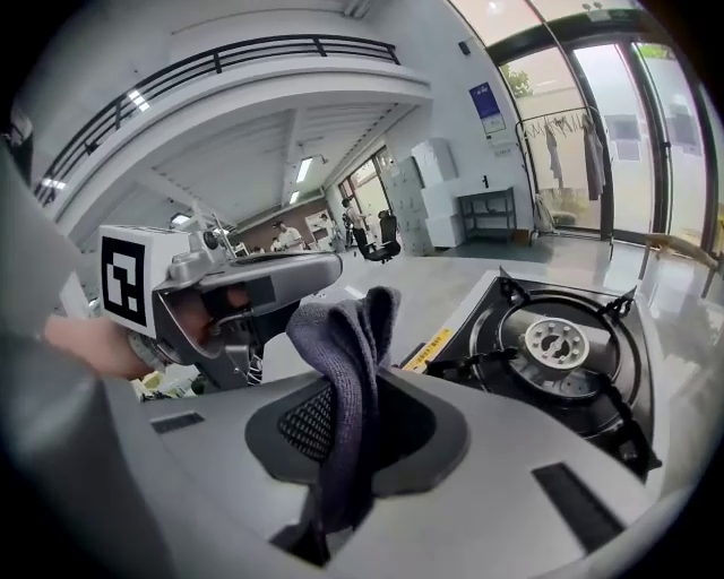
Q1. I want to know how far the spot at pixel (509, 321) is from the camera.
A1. 0.16 m

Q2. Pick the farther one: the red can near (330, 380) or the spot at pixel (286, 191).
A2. I can't find the red can in this picture.

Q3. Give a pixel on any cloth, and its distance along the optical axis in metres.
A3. (345, 352), 0.08 m

